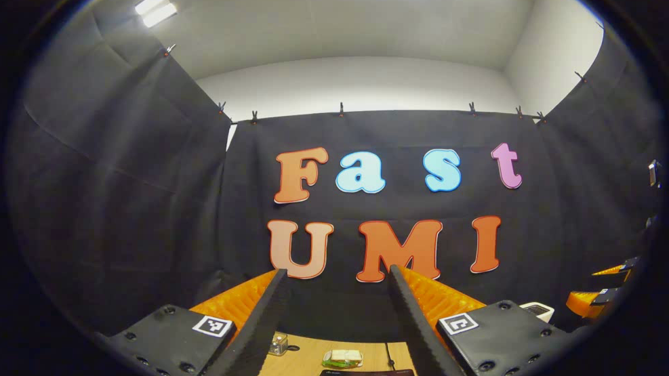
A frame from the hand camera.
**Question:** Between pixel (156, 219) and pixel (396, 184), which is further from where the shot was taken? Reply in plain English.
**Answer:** Of pixel (396, 184) and pixel (156, 219), the one farther from the camera is pixel (396, 184).

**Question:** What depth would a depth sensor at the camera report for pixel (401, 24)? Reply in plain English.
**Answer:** The image puts pixel (401, 24) at a depth of 1.50 meters.

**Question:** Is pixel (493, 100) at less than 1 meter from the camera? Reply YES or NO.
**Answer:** NO.

